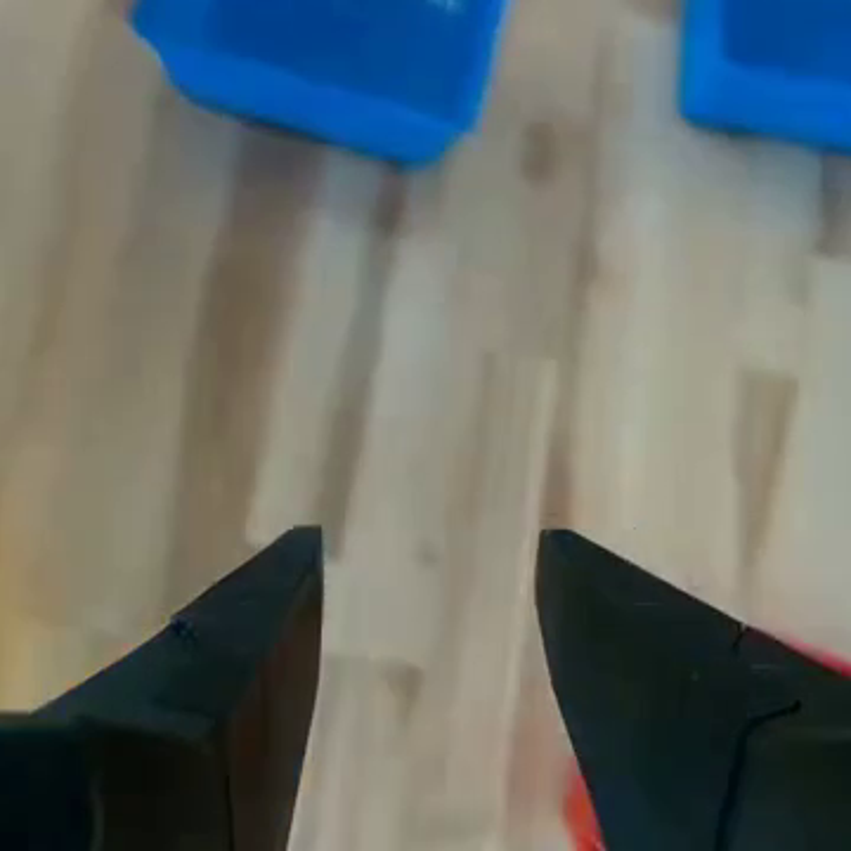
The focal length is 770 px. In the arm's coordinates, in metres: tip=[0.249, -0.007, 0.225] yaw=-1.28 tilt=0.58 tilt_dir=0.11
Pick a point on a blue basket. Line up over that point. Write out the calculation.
Blue basket: pixel (291, 72)
Where the gripper would land: (337, 592)
Offset right in the picture ≈ -0.026 m
Offset up in the picture ≈ 0.221 m
Picture right, in the arm's axes = (cos(yaw), sin(yaw)) = (cos(-1.28), sin(-1.28)) = (0.287, -0.958)
Picture up, in the arm's axes = (-sin(yaw), cos(yaw)) = (0.958, 0.287)
Move = offset right × picture right + offset up × picture up = -0.026 × (0.287, -0.958) + 0.221 × (0.958, 0.287) = (0.204, 0.088) m
Target = tip + move = (0.249, -0.007) + (0.204, 0.088) = (0.453, 0.081) m
Length of the move = √(0.204² + 0.088²) = 0.222 m
Lined up already (within 0.02 m)? 0.222 ≥ 0.02, so no
